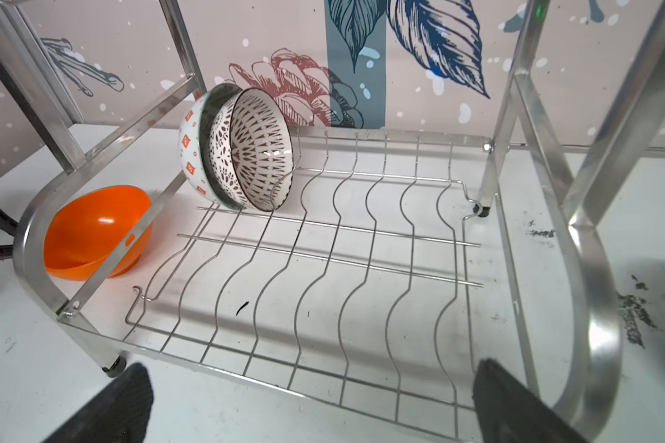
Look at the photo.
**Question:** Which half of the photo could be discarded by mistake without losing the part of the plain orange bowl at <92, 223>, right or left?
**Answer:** right

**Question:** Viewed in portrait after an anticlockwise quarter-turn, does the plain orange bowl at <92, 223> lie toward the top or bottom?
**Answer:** bottom

